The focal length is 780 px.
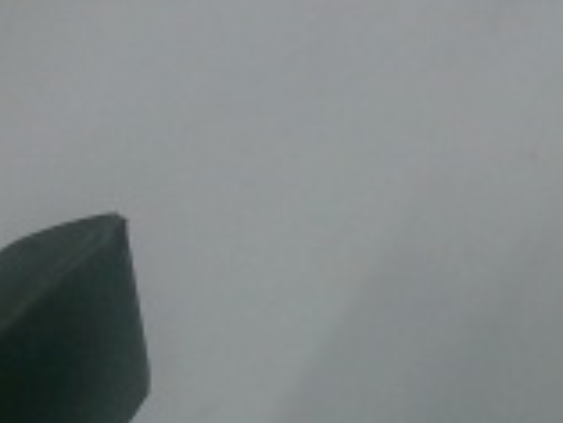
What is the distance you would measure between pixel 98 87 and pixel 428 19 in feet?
0.434

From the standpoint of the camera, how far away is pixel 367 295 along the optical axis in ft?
0.687

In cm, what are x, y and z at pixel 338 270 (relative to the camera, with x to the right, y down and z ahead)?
(1.6, 1.7, 21.8)

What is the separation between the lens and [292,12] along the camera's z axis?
288 mm

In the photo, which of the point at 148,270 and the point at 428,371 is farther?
the point at 148,270

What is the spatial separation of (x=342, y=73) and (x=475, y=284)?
0.095 metres

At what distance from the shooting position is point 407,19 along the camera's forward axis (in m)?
0.259

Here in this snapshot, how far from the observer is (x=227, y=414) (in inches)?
8.32

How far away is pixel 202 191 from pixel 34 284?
17.8 cm

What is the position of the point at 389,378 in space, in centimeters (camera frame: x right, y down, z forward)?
(2.7, 4.2, 19.3)

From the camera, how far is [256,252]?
0.236 metres

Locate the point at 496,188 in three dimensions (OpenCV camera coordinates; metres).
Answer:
(0.059, -0.007, 0.207)

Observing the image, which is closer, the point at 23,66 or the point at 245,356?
the point at 245,356

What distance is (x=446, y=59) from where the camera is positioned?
0.792ft

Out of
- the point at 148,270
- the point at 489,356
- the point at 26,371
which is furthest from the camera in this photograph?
the point at 148,270

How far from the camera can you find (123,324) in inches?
3.73

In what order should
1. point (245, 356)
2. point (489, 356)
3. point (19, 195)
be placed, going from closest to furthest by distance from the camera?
1. point (489, 356)
2. point (245, 356)
3. point (19, 195)

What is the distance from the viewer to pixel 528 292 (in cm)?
18.7

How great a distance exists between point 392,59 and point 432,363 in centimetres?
10.7

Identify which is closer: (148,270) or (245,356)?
(245,356)

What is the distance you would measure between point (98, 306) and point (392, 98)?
0.552 feet

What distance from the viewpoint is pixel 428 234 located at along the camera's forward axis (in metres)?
0.210

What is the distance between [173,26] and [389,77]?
104 mm
